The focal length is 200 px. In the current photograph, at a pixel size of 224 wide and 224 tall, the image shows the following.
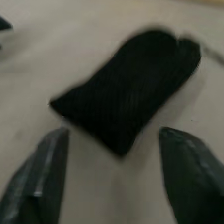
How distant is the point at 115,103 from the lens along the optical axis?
0.553 ft

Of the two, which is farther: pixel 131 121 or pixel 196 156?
pixel 131 121

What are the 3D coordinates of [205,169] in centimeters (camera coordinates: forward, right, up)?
(6.7, 3.0, -1.9)

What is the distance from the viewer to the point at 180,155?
7.9 cm

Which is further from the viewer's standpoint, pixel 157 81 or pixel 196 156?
pixel 157 81

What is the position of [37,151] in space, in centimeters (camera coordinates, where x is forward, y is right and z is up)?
(7.1, -2.8, -1.5)

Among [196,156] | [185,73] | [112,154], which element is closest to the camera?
[196,156]

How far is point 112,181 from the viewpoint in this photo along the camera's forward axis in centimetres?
12.7

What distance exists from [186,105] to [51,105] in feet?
0.412

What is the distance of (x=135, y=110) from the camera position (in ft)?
0.549

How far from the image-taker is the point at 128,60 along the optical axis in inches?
8.12

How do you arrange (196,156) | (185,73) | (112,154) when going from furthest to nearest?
1. (185,73)
2. (112,154)
3. (196,156)

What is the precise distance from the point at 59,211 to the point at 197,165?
53 mm

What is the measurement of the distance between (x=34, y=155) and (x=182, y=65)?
0.180 m

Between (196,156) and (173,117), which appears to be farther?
(173,117)

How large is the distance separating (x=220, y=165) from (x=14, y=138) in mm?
149

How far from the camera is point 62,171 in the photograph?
0.269 ft

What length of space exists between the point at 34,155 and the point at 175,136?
0.189 feet

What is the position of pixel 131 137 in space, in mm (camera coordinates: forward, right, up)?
(156, 15, -20)

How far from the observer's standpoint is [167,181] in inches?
3.57

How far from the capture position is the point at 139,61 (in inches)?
8.09

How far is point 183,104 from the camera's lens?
194 millimetres

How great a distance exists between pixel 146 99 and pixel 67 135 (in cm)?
9.9
